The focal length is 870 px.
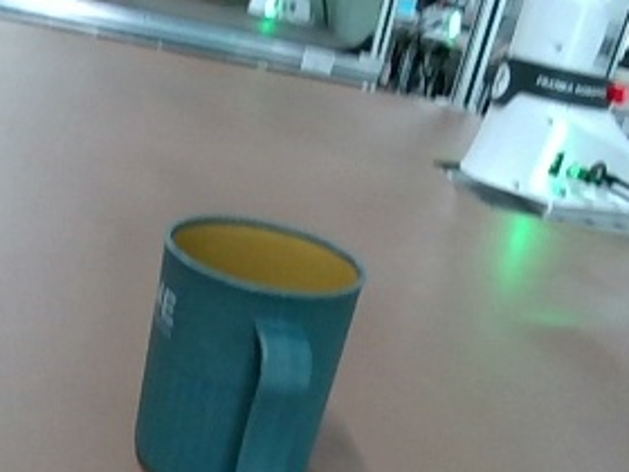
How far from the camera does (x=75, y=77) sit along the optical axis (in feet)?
3.81

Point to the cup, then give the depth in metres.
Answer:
[245, 360], 0.309 metres

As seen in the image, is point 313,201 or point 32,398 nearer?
point 32,398

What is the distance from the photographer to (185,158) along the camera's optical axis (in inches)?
33.78

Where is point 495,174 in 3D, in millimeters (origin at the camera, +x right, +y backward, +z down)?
(197, -1003, -66)

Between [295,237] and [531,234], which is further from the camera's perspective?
[531,234]

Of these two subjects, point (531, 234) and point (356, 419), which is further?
point (531, 234)

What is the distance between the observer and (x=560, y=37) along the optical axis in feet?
3.18

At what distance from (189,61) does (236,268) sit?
3.847ft

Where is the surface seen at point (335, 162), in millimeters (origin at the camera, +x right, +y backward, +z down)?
(21, -1001, -80)

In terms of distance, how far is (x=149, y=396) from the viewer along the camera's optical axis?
34.1cm

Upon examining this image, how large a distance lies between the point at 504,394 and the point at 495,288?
0.20 m

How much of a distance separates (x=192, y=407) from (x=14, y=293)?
197 millimetres

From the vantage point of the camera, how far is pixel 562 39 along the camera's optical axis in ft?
3.17

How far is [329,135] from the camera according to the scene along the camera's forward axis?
1142 mm

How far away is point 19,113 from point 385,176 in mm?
403

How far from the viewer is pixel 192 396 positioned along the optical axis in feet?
1.05

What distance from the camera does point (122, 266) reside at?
0.55 m
